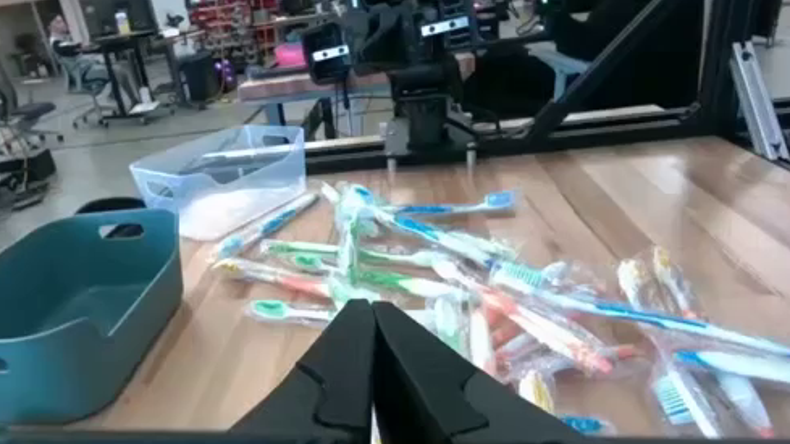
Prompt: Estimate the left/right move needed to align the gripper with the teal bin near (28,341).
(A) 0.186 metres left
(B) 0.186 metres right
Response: (A) 0.186 metres left

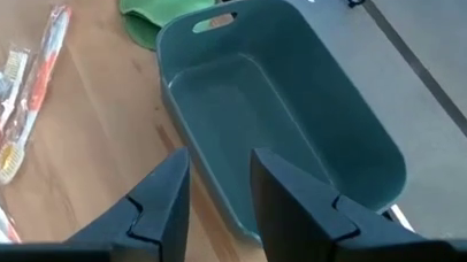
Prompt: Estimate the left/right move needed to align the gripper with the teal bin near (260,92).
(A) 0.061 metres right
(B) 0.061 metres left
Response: (A) 0.061 metres right

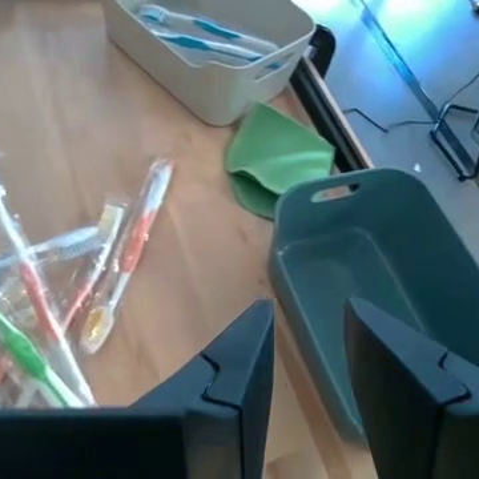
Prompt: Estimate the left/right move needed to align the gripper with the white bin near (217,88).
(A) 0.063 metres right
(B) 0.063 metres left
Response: (B) 0.063 metres left

